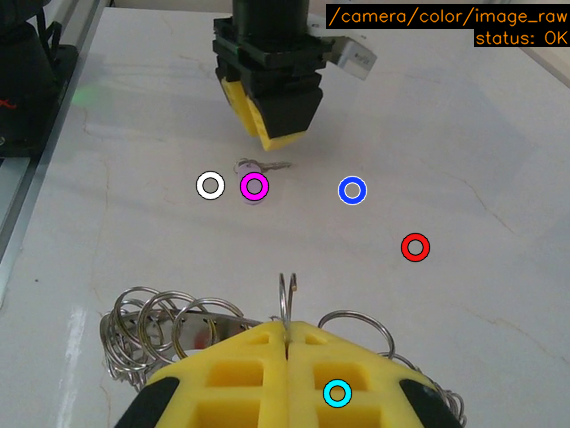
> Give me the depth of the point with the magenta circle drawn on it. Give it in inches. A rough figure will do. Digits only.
13
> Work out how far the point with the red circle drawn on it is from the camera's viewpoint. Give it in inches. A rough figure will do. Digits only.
12
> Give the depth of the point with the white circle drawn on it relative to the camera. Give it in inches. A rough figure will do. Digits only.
13
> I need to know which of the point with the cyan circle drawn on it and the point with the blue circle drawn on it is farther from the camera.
point with the blue circle drawn on it
